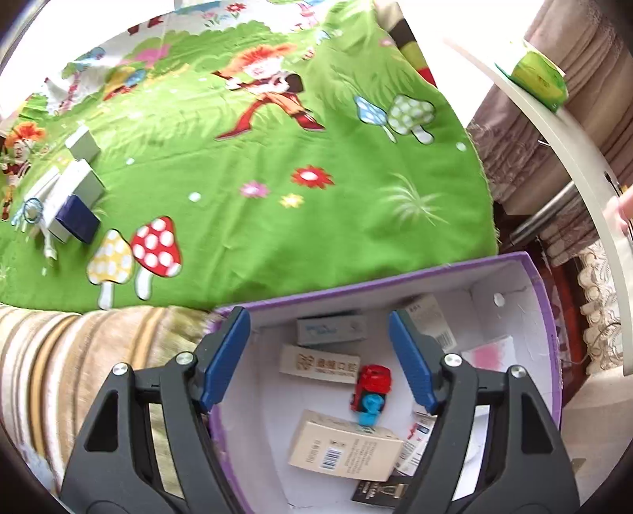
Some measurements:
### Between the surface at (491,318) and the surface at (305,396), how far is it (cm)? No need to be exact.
approximately 25 cm

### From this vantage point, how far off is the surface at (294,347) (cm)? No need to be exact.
approximately 23 cm

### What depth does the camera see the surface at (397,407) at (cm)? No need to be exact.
approximately 22 cm

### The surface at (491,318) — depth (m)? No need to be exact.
approximately 0.25 m

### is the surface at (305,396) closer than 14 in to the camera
yep

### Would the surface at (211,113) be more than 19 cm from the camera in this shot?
yep

